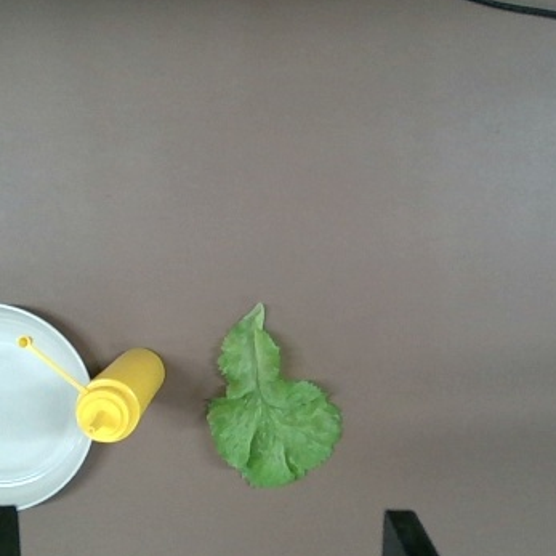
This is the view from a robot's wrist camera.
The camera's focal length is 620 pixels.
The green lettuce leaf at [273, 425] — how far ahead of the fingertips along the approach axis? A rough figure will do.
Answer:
about 0.40 metres
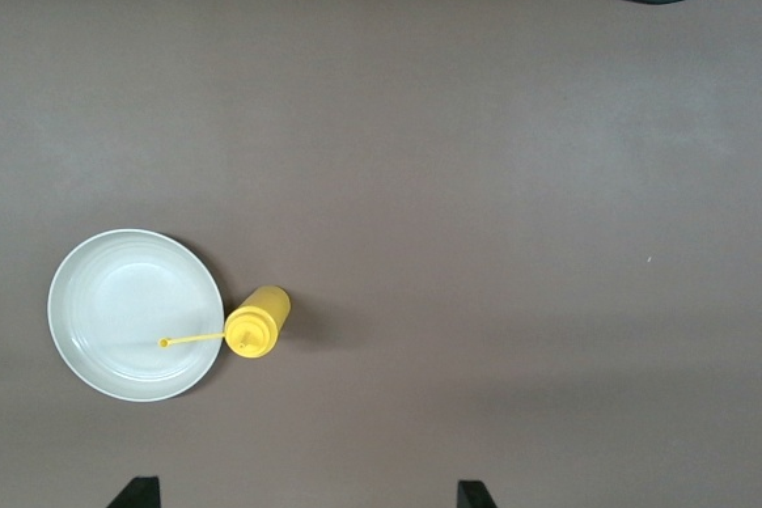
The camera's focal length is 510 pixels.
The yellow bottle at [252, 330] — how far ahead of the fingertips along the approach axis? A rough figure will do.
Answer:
about 0.28 metres
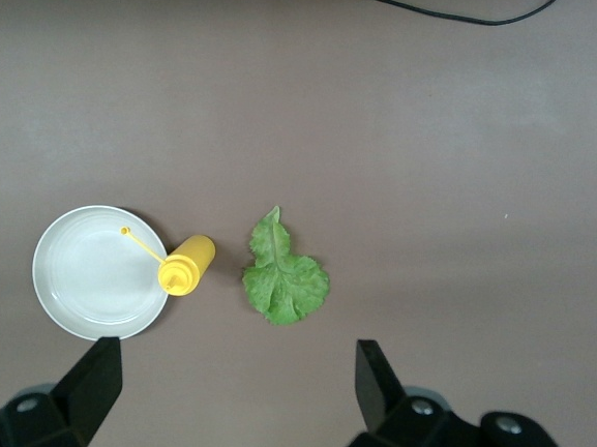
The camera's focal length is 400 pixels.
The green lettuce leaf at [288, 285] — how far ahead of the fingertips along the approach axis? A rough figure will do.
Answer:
about 0.40 metres
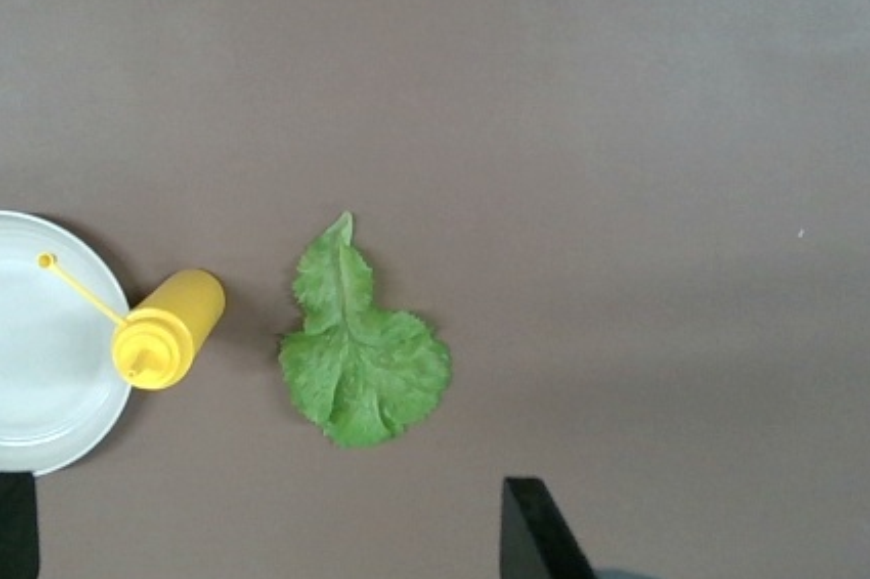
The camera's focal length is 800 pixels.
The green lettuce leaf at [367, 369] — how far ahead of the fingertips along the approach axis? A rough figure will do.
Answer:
about 0.40 metres
